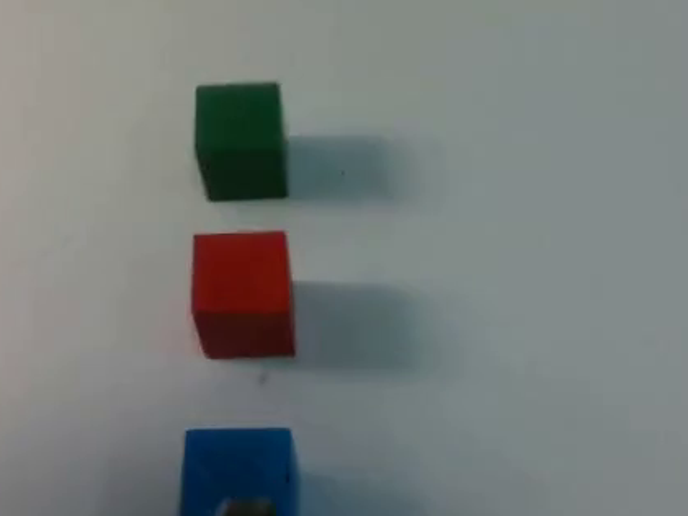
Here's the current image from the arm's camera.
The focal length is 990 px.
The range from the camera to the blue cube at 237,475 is 44 cm.
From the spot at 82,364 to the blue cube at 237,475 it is 14 cm.
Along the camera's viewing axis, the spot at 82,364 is 53 cm out.
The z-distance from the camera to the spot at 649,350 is 53 cm.
